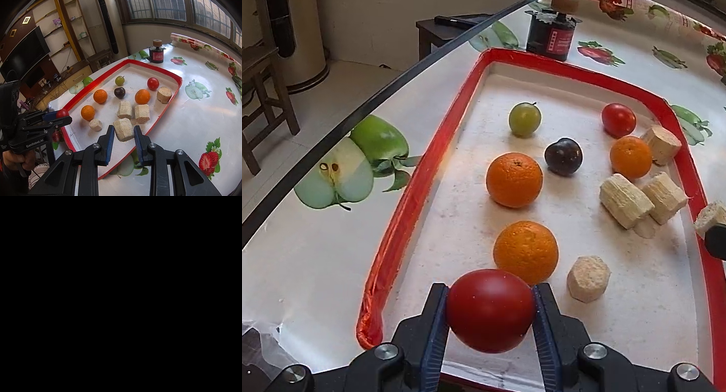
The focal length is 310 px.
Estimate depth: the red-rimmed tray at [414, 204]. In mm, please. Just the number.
176
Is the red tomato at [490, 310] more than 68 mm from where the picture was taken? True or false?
true
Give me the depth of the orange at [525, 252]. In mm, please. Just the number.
155
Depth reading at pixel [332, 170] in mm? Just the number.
194
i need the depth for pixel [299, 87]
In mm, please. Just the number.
1585
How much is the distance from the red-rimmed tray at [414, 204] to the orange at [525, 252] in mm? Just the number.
68
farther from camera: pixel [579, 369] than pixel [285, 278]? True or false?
false
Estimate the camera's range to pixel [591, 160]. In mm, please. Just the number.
250
